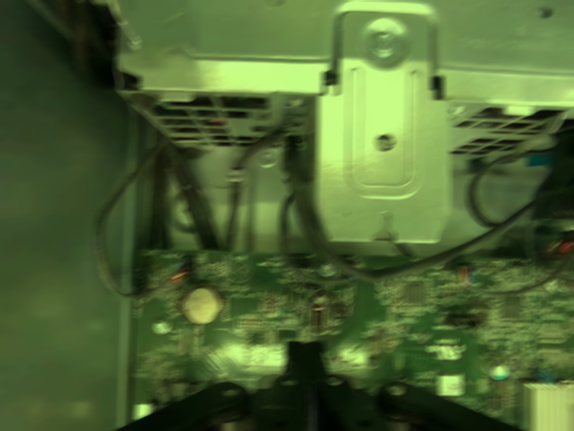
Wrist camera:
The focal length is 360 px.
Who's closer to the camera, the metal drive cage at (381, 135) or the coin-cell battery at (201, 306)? The metal drive cage.
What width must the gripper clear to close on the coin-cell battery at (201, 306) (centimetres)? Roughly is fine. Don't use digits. Two centimetres.
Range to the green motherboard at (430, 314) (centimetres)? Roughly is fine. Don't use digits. Twenty-one centimetres.
